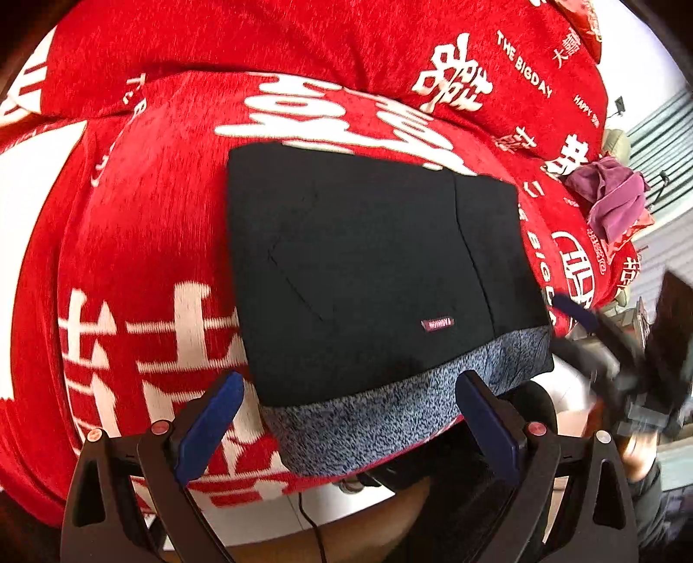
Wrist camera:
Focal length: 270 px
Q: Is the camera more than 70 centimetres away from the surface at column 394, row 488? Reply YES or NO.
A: NO.
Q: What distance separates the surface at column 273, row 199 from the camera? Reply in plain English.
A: 14.9 centimetres.
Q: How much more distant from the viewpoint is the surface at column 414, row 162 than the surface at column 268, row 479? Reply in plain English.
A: 14.5 centimetres farther.
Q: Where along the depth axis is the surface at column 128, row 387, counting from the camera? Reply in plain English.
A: Close to 12.7 centimetres.
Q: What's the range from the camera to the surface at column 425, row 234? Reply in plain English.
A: The surface at column 425, row 234 sits about 16.9 centimetres away.
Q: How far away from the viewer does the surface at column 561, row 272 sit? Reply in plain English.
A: Estimated at 39.4 centimetres.
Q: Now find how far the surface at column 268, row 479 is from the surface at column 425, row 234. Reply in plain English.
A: About 21.3 centimetres, straight-line.
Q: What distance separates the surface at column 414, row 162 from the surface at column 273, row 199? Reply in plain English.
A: 23.7 centimetres
